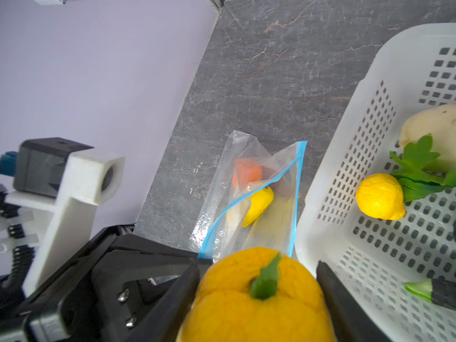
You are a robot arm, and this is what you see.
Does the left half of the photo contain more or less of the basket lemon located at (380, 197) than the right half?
less
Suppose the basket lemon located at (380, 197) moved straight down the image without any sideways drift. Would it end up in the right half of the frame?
yes
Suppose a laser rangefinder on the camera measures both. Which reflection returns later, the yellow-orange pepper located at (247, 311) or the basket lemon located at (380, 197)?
the basket lemon
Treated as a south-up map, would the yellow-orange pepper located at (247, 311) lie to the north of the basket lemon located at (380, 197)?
yes
